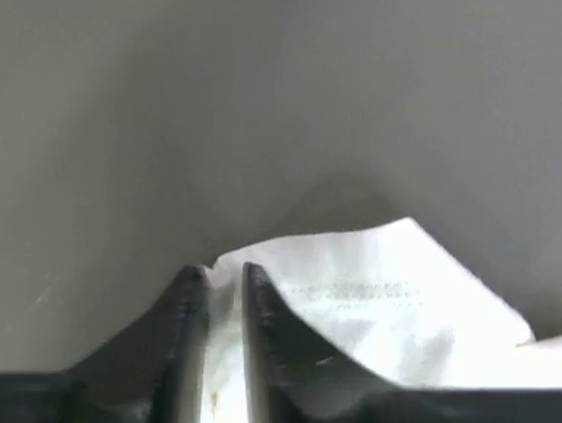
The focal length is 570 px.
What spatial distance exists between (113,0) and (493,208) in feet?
0.381

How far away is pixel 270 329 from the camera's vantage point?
9.8cm

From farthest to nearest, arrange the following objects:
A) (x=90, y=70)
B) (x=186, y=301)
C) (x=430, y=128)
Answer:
(x=430, y=128)
(x=90, y=70)
(x=186, y=301)

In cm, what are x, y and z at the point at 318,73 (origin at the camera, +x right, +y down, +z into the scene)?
(0.9, -3.6, 14.9)

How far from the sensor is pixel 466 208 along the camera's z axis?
164 millimetres

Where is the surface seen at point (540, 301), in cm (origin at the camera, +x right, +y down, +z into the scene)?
(7.5, 2.6, 17.3)

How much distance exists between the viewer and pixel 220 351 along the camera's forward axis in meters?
0.144

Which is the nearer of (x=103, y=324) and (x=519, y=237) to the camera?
(x=103, y=324)

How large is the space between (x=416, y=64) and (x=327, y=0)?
1.15 inches

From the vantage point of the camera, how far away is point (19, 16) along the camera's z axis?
0.131 m

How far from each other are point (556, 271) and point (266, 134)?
0.310ft

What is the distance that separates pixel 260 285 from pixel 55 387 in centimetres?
9.0

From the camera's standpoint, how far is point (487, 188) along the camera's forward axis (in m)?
0.164

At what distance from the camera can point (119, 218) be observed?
5.63 inches

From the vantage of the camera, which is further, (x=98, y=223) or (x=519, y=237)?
(x=519, y=237)

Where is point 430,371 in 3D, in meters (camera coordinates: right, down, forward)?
(0.037, 0.040, 0.148)

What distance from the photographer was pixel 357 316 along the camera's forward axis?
14.6 cm

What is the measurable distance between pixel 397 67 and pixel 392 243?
0.152 feet

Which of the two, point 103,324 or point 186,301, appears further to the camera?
point 103,324

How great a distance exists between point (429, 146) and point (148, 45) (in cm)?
7.9

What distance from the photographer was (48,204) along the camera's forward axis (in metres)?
0.139

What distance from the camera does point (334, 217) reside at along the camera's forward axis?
0.511ft

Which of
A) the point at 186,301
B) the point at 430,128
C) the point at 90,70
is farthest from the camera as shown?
the point at 430,128
